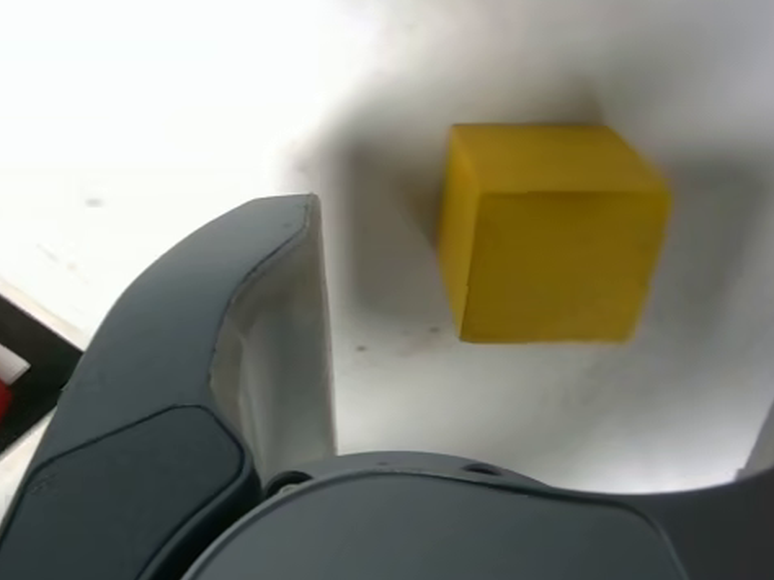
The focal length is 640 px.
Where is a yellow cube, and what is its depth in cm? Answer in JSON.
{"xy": [546, 236], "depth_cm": 13.5}
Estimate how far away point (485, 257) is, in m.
0.14
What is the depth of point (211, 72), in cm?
15.7
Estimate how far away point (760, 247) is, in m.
0.18
